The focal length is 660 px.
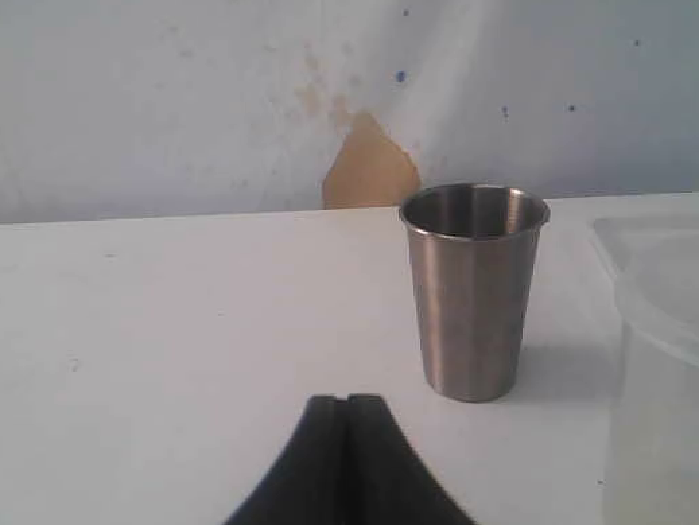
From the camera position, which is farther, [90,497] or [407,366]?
[407,366]

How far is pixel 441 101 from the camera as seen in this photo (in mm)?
711

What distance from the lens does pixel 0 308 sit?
558 mm

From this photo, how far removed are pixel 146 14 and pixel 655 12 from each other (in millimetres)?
511

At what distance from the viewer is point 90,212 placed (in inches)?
29.80

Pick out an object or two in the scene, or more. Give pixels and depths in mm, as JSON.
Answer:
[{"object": "tub", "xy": [687, 408], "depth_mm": 233}, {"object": "tumbler", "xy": [472, 290], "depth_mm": 375}]

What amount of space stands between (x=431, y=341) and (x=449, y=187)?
0.329 feet

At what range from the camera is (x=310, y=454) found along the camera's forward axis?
0.303 feet

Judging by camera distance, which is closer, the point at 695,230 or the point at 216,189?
the point at 695,230

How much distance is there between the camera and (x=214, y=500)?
14.02 inches

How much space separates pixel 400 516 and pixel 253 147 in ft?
2.223

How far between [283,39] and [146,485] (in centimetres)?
47.1

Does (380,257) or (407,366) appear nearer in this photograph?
(407,366)

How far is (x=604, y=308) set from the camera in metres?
0.521

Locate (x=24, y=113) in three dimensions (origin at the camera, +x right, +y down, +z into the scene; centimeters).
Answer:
(-34.7, -15.9, 70.5)

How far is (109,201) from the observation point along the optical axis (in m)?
0.752

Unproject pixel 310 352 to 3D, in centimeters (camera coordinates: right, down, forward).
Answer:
(-2.8, 6.5, 48.2)

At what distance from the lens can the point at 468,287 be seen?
0.375 m
